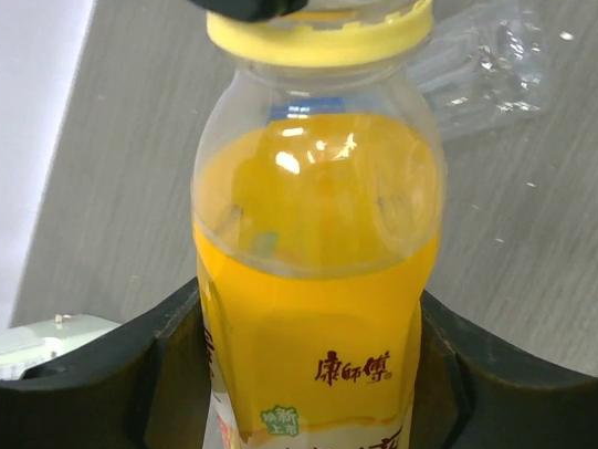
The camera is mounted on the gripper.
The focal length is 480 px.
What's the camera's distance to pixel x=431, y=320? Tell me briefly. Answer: Close to 10.0 centimeters.
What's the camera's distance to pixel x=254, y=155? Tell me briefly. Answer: Close to 7.1 centimeters.
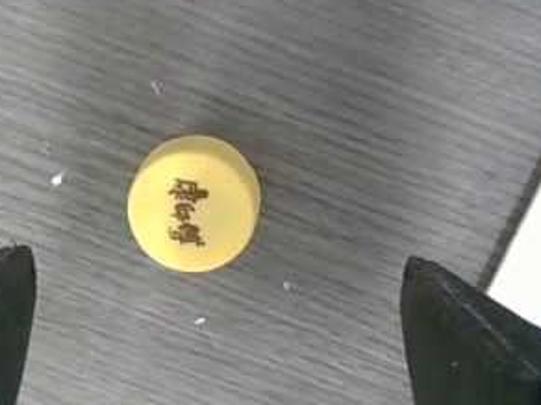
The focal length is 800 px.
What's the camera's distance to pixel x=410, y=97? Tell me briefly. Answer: Close to 18.2 centimeters.
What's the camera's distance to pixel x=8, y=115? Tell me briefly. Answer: Close to 18.6 centimeters.
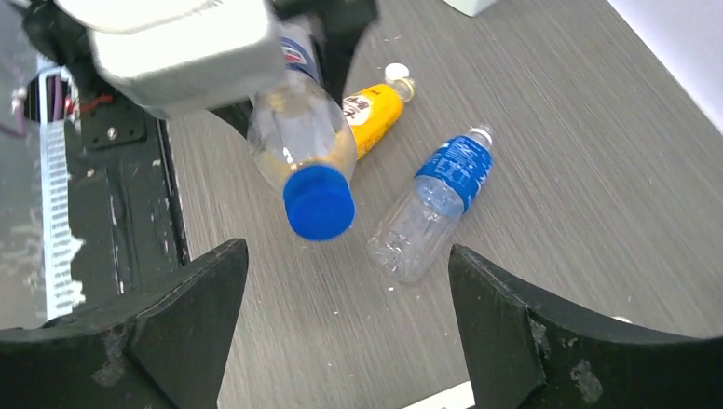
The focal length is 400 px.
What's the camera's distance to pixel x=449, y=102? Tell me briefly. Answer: Close to 54.0 centimeters.
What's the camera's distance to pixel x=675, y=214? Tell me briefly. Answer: Close to 49.3 centimeters.
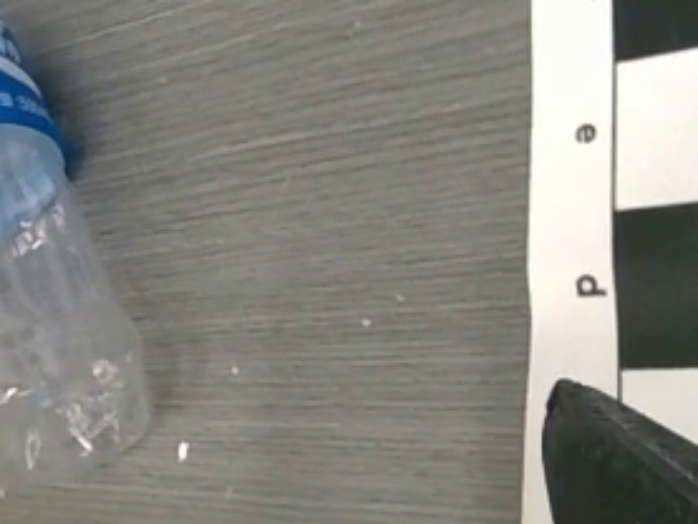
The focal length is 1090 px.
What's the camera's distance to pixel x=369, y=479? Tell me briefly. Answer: Close to 28.3 centimeters.
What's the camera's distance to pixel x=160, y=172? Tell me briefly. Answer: Close to 34.6 centimeters.
